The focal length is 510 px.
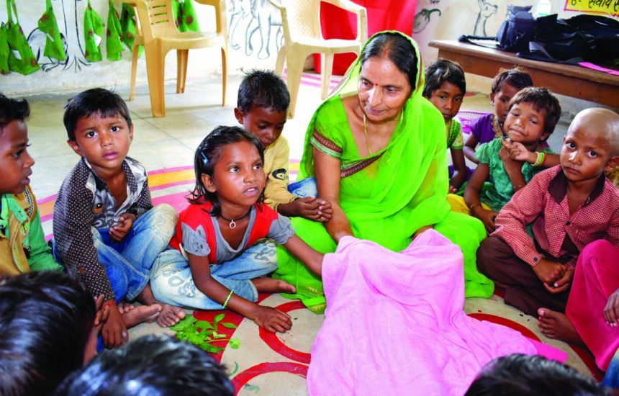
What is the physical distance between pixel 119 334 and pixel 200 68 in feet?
16.5

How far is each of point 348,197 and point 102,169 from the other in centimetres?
112

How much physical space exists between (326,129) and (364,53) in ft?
1.24

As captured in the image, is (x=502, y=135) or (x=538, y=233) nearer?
(x=538, y=233)

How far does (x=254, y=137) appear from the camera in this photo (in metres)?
1.98

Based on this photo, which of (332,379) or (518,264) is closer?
(332,379)

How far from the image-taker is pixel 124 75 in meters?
5.59

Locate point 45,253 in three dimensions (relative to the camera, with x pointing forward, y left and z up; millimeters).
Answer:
(1972, 1016, -212)

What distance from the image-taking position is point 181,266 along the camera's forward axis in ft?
7.00

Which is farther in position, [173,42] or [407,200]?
[173,42]

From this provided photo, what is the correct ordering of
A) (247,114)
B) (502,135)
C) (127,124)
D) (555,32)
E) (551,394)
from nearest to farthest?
(551,394) < (127,124) < (247,114) < (502,135) < (555,32)

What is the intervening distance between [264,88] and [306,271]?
90 cm

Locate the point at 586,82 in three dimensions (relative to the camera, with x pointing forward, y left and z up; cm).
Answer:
(374, -202, 84)

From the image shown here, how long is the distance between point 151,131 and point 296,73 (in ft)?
5.27

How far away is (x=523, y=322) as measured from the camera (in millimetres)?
2201

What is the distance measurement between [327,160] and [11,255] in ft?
4.30

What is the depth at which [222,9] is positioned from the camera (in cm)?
509

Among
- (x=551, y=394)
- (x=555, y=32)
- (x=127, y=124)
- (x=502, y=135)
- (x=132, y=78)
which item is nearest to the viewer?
(x=551, y=394)

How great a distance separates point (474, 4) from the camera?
650 cm

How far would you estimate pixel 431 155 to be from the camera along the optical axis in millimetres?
2375

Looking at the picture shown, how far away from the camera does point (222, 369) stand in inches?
30.4

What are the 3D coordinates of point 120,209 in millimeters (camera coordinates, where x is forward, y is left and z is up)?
(2121, 782, -49)

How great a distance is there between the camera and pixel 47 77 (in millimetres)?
5098
